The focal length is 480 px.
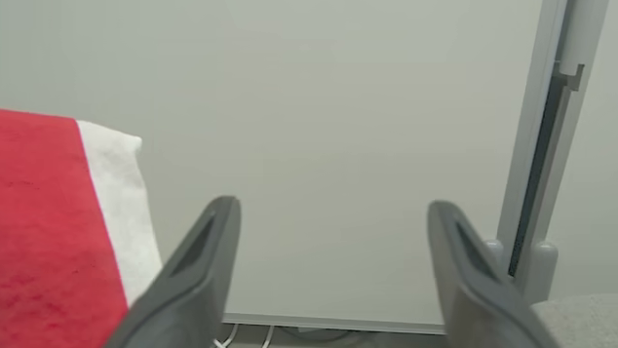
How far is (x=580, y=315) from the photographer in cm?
37.8

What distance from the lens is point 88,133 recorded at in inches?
7.46

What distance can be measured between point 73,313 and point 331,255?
22.79 inches

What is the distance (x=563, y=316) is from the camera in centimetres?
38.5

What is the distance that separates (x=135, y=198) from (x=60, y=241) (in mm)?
34

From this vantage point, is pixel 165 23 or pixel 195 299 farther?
pixel 165 23

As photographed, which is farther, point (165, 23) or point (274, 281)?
point (274, 281)

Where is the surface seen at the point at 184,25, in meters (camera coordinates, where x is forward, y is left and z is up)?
(0.612, 0.156, 0.186)

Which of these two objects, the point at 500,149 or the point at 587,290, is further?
the point at 587,290

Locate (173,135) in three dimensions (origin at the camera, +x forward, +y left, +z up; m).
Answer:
(0.670, 0.187, 0.052)

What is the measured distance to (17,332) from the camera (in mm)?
149

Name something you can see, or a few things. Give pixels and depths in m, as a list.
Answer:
- pale partition panel [352,35]: 0.597 m

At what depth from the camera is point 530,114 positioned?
613 millimetres

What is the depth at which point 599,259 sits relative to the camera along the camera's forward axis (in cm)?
68.3

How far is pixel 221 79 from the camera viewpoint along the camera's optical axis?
63.4 cm

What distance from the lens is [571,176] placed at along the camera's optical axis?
2.096 ft

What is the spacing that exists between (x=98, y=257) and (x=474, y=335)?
13.6 cm

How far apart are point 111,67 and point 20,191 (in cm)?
52.2
